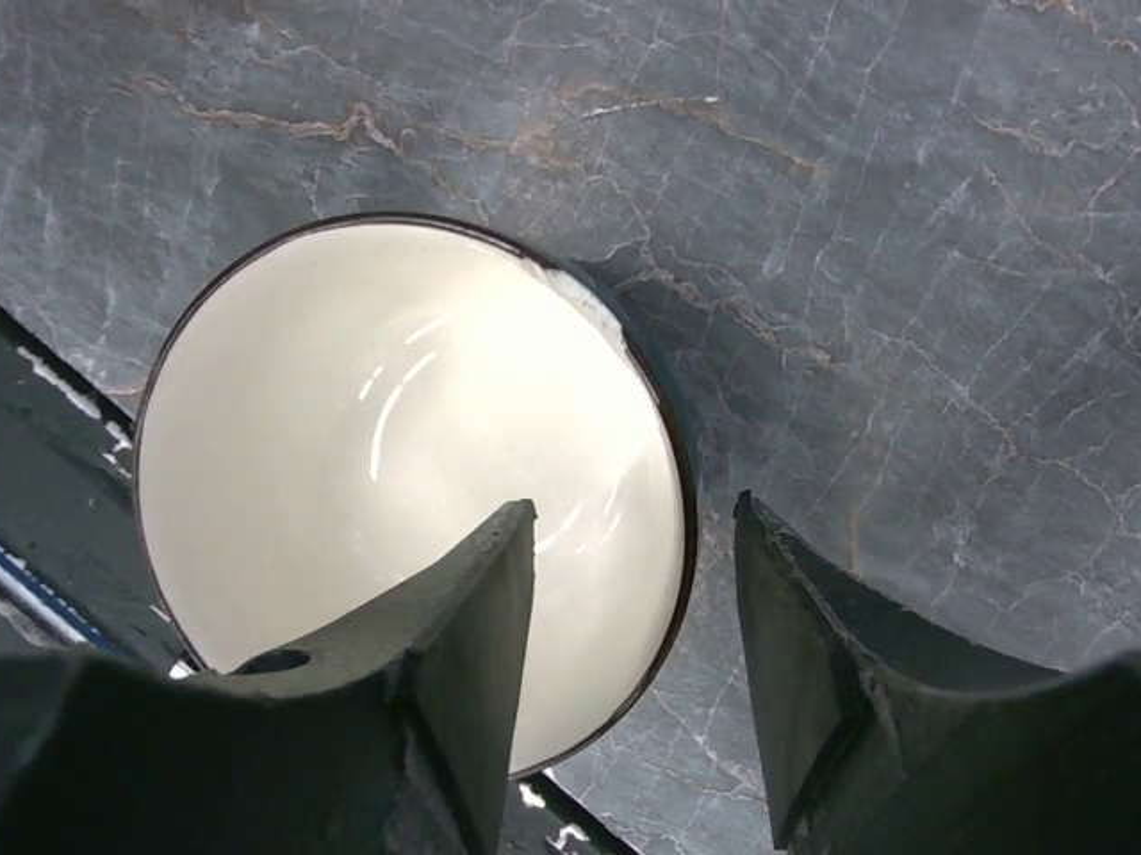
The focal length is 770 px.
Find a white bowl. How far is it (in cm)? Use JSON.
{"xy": [407, 382], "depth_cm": 18.8}
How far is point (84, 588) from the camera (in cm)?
23.3
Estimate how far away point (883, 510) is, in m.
0.195
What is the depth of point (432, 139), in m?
0.192
